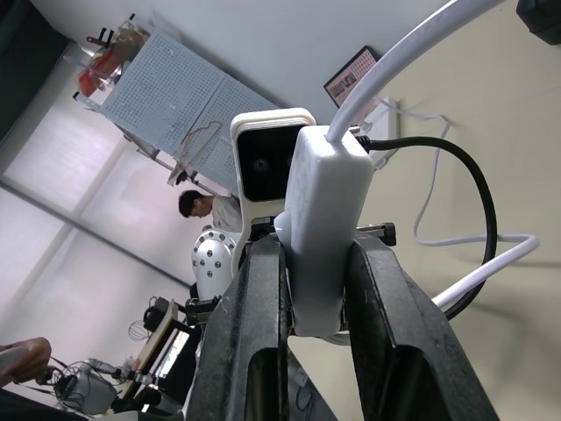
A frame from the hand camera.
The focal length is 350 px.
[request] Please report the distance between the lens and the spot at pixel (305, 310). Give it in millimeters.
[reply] 94 mm
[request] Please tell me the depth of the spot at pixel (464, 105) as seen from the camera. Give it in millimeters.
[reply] 438 mm
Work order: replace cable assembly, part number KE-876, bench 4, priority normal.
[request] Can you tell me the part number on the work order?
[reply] The part number is KE-876.
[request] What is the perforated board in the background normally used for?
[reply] Hanging tools and supplies
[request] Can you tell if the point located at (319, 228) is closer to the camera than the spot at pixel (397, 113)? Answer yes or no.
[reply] Yes
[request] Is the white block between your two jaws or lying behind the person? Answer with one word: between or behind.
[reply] Between
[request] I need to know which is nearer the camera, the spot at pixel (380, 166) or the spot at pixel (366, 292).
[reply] The spot at pixel (366, 292)
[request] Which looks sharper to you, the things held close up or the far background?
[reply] The things held close up
